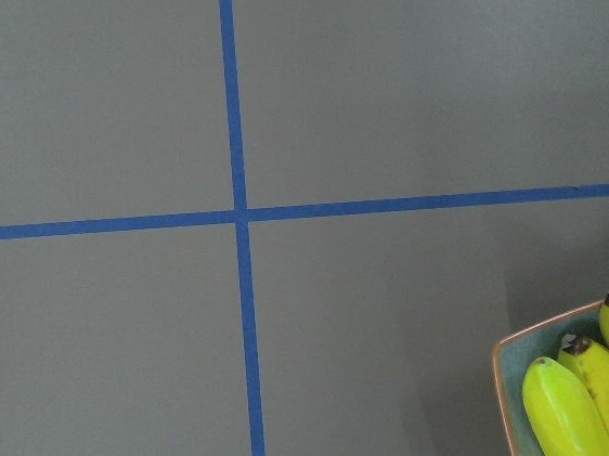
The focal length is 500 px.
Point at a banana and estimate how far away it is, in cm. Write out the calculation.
Location: (567, 424)
Edge pixels: (540, 446), (600, 418)
Span in the image = √((600 - 540)² + (446 - 418)²) = 66 px
Actual span ≈ 4.1 cm
Distance from the camera = focal length × actual span / span in the image = 500 × 4.1 / 66 = 31.1 cm
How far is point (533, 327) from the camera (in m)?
0.34
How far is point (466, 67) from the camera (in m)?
0.41
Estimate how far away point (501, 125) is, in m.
0.40
